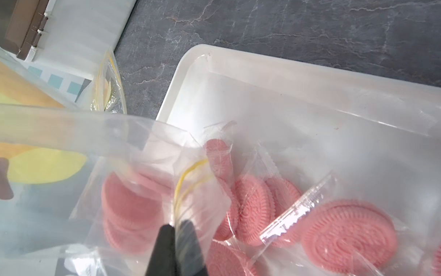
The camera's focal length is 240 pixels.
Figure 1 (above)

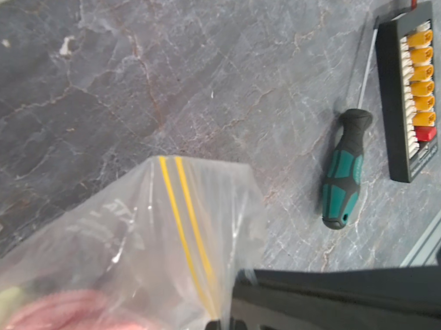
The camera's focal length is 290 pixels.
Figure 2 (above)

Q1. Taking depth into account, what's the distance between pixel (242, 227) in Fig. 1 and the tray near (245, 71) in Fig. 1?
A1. 4.9in.

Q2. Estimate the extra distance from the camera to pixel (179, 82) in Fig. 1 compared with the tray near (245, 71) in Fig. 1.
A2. 1.5in.

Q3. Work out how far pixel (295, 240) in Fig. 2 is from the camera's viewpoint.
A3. 8.6in.

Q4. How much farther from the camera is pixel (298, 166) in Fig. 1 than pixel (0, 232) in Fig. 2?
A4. 3.2in.

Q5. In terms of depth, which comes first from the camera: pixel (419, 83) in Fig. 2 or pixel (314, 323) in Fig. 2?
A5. Pixel (314, 323) in Fig. 2.

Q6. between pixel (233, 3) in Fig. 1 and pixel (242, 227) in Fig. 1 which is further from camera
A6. Pixel (233, 3) in Fig. 1.

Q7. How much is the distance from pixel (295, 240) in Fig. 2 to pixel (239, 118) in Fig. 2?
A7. 4.0in.

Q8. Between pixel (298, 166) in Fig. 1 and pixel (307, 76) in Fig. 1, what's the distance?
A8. 2.4in.

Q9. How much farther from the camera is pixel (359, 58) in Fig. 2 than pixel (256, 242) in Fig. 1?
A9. 2.3in.

